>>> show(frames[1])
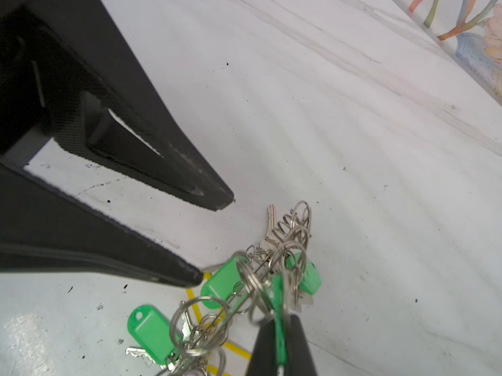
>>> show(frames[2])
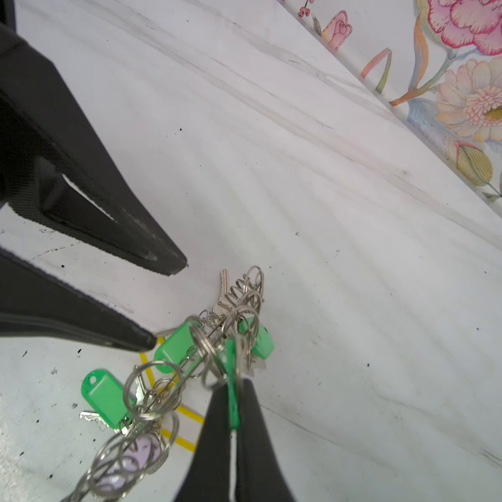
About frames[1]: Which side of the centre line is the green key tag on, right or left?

Left.

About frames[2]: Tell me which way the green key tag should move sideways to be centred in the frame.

Right.

